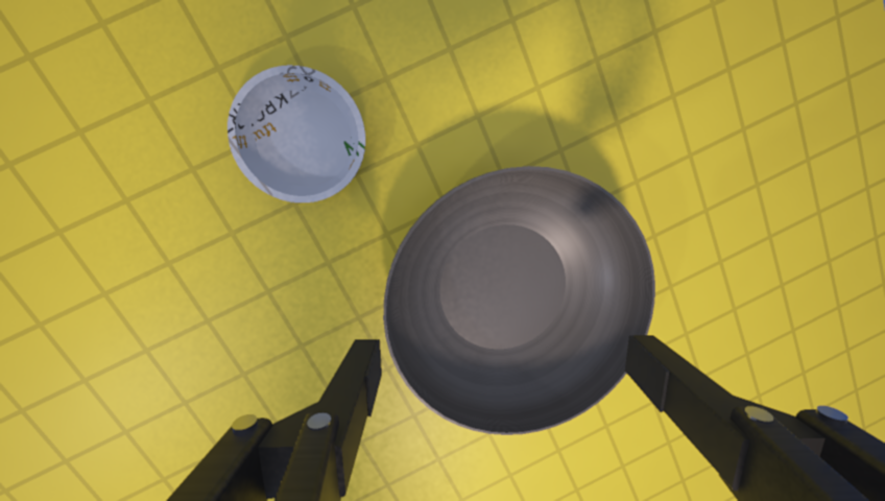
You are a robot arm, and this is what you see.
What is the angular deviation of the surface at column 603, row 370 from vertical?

15°

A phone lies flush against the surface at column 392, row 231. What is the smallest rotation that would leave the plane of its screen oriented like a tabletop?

0°

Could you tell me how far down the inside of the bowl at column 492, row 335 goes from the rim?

30 mm

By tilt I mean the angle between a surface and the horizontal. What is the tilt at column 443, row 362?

34°

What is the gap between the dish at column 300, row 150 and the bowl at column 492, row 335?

31 mm

